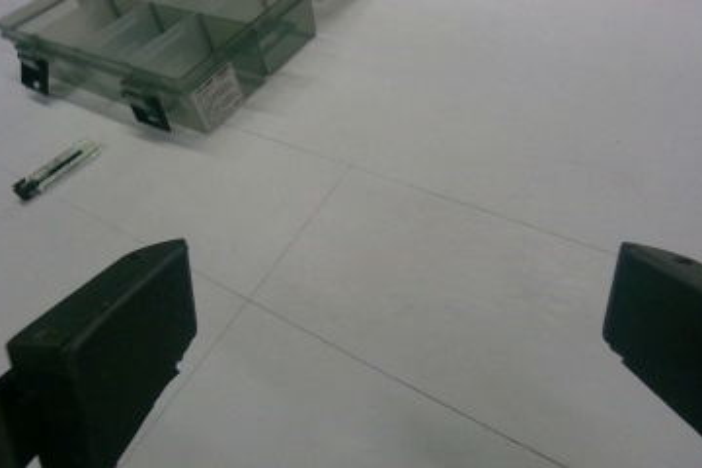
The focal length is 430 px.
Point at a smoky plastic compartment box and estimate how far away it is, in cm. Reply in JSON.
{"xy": [176, 57], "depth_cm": 27.6}
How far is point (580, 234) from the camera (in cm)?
19.7
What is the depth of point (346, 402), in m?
0.165
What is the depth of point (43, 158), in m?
0.273
